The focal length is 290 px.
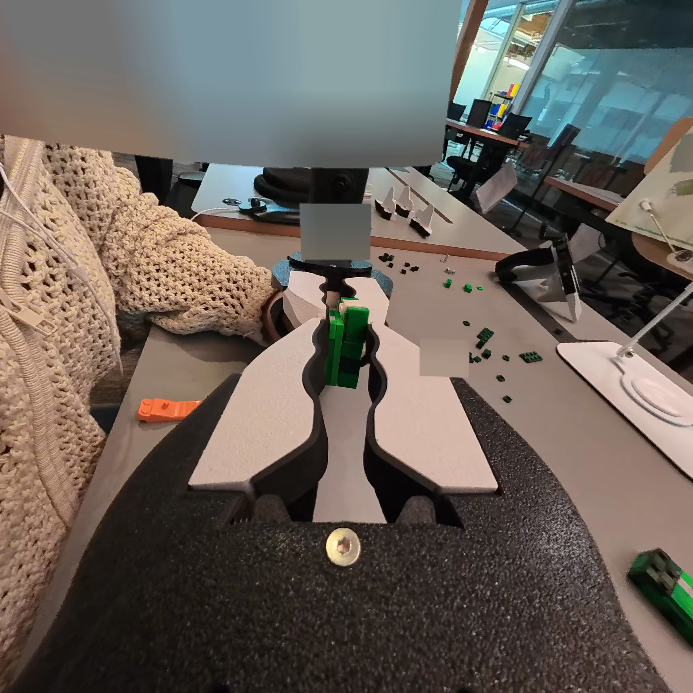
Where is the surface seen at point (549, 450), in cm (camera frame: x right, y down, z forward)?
(20.8, 10.7, 29.8)

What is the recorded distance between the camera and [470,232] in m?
0.738

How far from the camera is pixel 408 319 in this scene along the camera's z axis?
1.368 ft

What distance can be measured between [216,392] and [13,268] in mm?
162

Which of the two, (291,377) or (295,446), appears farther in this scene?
(291,377)

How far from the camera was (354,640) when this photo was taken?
40 millimetres

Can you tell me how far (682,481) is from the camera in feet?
1.002

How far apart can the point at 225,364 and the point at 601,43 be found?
19.884 ft

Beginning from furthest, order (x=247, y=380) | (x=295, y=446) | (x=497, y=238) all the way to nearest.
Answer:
1. (x=497, y=238)
2. (x=247, y=380)
3. (x=295, y=446)

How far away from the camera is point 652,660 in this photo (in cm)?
18.9

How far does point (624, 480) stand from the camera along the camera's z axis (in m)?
0.290

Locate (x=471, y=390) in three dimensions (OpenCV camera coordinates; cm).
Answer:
(3.8, 1.3, 8.9)

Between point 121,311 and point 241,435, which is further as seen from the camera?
point 121,311

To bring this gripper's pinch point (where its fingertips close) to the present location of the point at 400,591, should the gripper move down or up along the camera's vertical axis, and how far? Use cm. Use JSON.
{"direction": "down", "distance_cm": 4.7}

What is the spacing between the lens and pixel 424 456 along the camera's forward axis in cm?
6.9

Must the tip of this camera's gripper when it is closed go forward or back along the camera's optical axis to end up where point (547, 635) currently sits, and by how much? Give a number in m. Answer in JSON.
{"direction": "back", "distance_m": 0.103}

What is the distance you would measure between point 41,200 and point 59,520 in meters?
0.195

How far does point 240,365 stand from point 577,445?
0.364 m

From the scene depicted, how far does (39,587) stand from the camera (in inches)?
6.46

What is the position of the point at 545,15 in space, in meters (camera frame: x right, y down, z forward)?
(2.967, -4.922, 4.326)

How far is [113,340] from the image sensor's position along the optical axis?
0.749ft

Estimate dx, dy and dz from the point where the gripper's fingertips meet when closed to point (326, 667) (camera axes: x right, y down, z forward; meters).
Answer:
(-0.003, 0.051, -0.106)

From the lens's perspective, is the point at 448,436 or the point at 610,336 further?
the point at 610,336

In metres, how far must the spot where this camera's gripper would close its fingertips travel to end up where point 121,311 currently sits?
0.270

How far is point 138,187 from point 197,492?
33.7cm

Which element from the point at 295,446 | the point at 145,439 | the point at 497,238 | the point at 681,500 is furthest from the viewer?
the point at 497,238

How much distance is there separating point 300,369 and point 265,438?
0.028 metres
